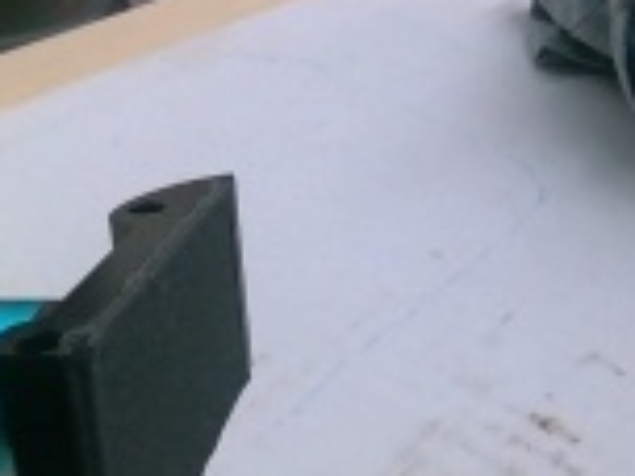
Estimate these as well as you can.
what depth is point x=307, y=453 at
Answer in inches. 10.1 inches
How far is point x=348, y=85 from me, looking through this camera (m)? 0.423 meters
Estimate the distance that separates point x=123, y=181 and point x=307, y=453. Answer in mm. 149 millimeters
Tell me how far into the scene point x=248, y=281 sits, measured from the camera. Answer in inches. 12.4 inches
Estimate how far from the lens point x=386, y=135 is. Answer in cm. 38.8 centimeters
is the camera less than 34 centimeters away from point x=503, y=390 yes
